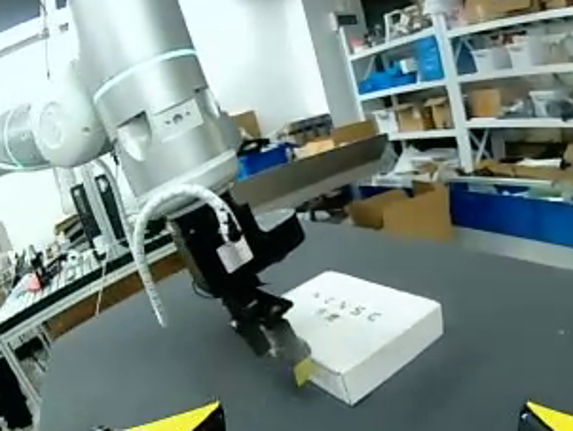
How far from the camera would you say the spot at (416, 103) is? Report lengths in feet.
10.8 feet

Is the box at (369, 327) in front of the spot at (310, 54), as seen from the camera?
Yes

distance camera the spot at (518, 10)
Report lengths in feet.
6.7 feet

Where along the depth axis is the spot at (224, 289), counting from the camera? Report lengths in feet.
1.2 feet

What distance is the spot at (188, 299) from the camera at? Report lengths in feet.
2.4 feet

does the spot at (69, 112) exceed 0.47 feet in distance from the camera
Yes

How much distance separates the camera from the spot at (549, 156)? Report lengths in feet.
8.3 feet

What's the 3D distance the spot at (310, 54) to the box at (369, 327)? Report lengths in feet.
12.2 feet

